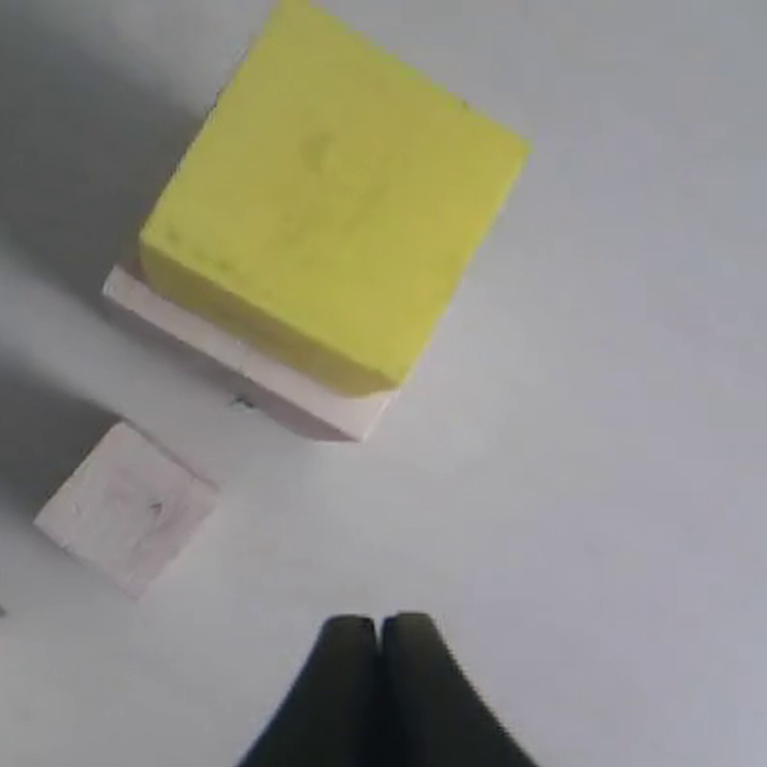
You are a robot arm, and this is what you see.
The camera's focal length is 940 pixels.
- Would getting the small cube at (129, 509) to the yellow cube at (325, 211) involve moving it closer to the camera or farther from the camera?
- Closer
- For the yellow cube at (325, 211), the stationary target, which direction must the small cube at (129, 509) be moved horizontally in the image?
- Right
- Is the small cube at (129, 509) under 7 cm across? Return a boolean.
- True
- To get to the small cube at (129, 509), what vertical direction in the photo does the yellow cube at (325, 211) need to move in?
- Down
